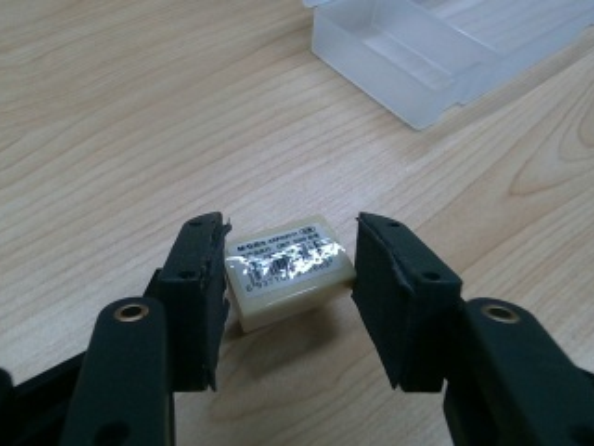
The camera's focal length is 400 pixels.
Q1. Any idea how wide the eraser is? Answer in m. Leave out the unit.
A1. 0.028

